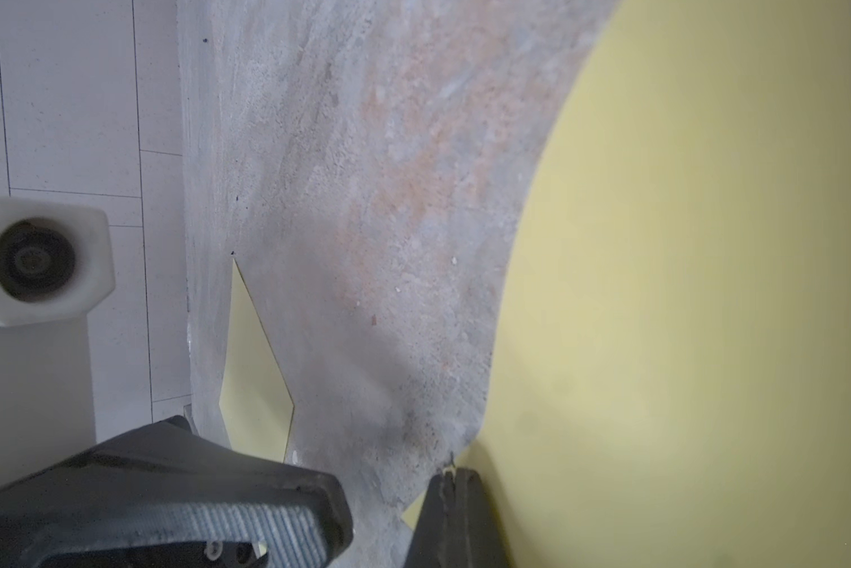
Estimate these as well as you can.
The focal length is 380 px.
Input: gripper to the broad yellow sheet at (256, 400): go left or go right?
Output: left
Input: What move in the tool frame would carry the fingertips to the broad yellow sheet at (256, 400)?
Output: Left by 135 mm; down by 100 mm; forward by 131 mm
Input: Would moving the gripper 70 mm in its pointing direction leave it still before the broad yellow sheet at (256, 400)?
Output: Yes
